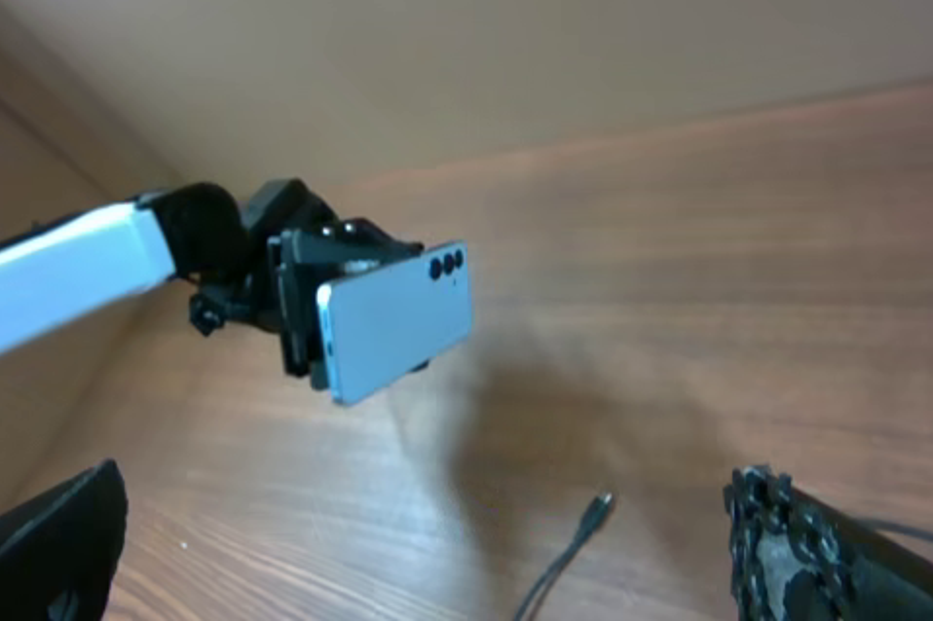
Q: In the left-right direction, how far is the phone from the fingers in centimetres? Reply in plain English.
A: For the fingers to line up with the phone, the hand should shift 2.3 centimetres to the left.
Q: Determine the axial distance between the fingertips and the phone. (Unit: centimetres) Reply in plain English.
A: Projected onto the approach axis, the distance from the fingertips to the phone comes to 26.3 centimetres.
